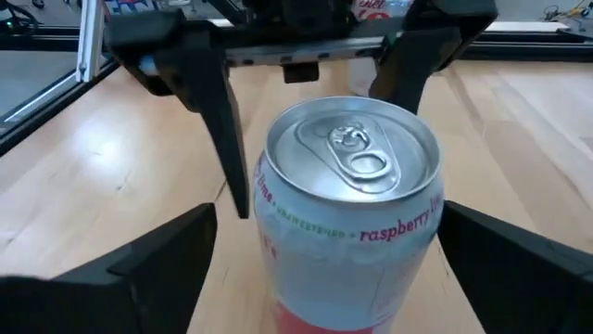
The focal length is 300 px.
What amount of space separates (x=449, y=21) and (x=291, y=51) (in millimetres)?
76

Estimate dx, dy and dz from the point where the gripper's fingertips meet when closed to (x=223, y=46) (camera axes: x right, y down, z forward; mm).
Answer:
(-45, -77, 36)

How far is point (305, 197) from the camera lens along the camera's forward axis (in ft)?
0.277

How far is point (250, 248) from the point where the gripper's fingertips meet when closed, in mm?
113

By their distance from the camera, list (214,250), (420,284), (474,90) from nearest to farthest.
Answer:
(420,284), (214,250), (474,90)

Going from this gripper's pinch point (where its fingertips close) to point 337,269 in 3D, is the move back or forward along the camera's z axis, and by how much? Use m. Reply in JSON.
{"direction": "back", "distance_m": 0.022}

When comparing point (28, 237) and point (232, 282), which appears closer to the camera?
point (232, 282)

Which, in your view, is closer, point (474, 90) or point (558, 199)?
point (558, 199)

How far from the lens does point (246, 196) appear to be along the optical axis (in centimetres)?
14.2

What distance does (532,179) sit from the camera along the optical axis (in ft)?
0.822

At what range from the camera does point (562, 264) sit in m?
0.065

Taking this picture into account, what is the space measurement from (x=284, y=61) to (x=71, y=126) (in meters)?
0.298

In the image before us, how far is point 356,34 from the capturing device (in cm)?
15.4

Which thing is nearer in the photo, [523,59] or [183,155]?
[183,155]

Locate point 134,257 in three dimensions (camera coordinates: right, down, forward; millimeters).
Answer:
(-36, 19, 67)

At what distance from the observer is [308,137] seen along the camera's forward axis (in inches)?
3.90

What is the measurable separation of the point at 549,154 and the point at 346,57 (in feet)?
0.781

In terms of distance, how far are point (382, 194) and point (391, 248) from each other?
0.60 inches

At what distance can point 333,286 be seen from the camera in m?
0.093

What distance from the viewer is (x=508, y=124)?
31.2 centimetres

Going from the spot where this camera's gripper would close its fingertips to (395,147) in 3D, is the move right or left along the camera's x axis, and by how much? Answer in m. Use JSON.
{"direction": "right", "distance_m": 0.021}

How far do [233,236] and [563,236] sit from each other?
0.752 ft

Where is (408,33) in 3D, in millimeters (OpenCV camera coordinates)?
(53, -64, 144)

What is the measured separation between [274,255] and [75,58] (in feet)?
1.794

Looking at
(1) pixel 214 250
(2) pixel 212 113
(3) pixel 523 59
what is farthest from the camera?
(3) pixel 523 59

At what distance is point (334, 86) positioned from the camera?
0.385 m

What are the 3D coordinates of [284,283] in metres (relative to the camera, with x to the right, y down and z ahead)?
(-0.004, 0.039, 0.104)
